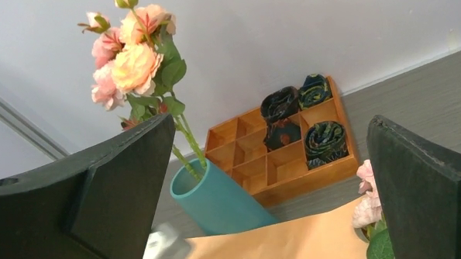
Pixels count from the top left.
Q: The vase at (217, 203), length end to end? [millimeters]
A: 134 millimeters
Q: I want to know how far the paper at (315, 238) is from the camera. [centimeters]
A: 54.8 centimeters
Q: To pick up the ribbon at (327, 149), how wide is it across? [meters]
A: 0.074 meters
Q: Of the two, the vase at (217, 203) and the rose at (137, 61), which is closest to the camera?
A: the rose
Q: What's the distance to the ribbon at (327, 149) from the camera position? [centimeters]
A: 59.7 centimeters
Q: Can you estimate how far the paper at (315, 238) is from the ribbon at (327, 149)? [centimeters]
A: 14.8 centimeters
